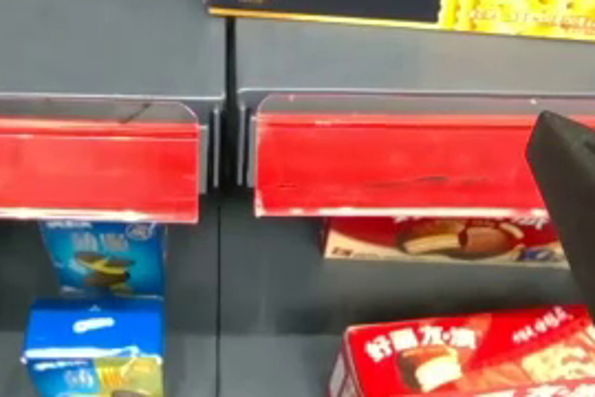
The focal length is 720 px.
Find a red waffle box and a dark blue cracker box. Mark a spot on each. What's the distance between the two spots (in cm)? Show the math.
Red waffle box: pixel (477, 376), depth ≈ 50.3 cm
Dark blue cracker box: pixel (109, 254), depth ≈ 60.5 cm
Offset in the image plane ≈ 28.0 cm
Depth offset = 60.5 − 50.3 = 10.2 cm
Distance = √(offset in the image plane² + depth offset²) = √(28.0² + 10.2²) = 29.8 cm
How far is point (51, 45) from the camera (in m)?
0.281
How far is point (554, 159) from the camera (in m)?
0.118
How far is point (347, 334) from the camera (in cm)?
52.5
